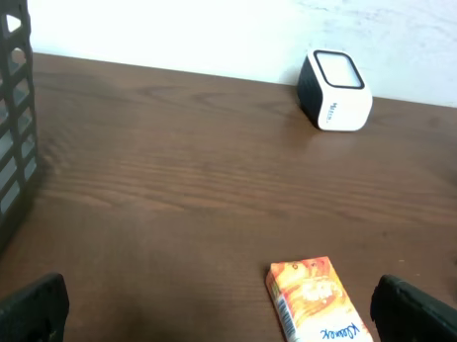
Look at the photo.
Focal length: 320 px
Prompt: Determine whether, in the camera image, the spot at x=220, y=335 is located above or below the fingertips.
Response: The spot at x=220, y=335 appears below the fingertips in the camera image.

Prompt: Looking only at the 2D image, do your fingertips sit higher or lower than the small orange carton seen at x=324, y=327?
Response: In the 2D image, the fingertips appear higher than the small orange carton seen at x=324, y=327.

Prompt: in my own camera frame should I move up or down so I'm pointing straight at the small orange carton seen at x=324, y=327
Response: Should be down.

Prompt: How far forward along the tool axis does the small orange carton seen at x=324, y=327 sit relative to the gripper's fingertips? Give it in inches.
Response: Roughly 3.4 inches.

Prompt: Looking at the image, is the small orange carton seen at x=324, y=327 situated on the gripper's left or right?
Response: Right for the small orange carton seen at x=324, y=327.

